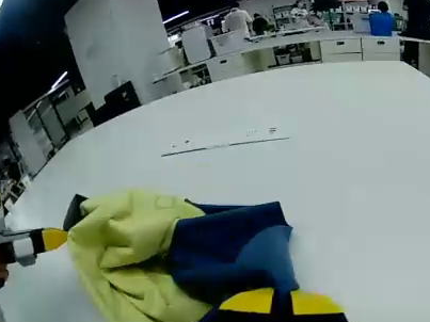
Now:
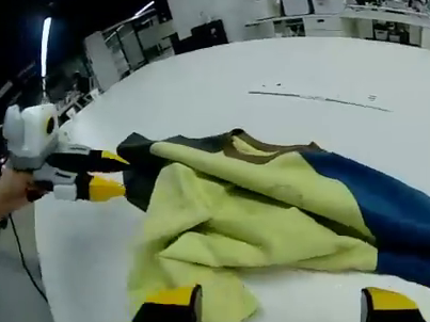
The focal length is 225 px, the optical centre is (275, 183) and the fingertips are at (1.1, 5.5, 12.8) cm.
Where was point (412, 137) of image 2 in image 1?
[316, 155]
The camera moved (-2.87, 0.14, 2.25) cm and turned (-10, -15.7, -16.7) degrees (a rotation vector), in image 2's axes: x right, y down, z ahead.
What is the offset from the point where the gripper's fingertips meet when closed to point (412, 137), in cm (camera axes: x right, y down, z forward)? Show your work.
Same point in image 1: (316, 155)
Lens distortion: too large to triangulate
Estimated depth ≈ 27.4 cm
Right of the camera ≈ 19.5 cm
Down from the camera ≈ -6.6 cm
From the fingertips = (right, down, depth) − fingertips = (19.5, -6.6, 27.4) − (1.1, 5.5, 12.8) = (18.4, -12.1, 14.6) cm
Between the fingers? no
